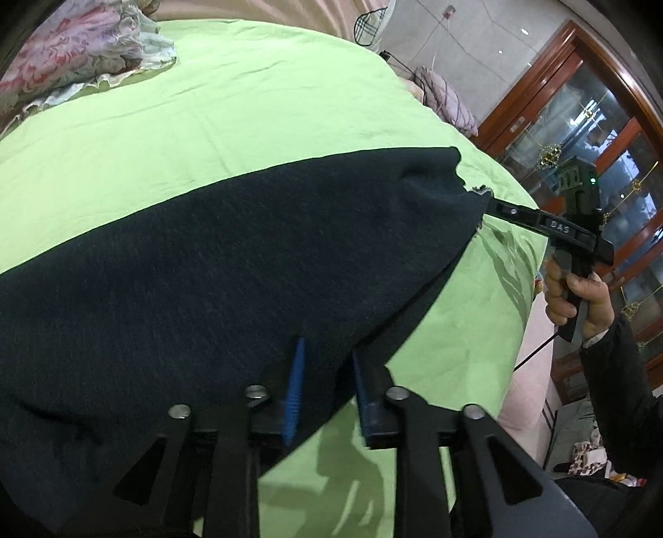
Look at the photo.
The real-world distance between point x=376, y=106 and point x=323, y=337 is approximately 38.4 cm.
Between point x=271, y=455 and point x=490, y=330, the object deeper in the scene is point x=490, y=330.
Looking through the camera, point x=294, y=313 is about 12.9 cm away.
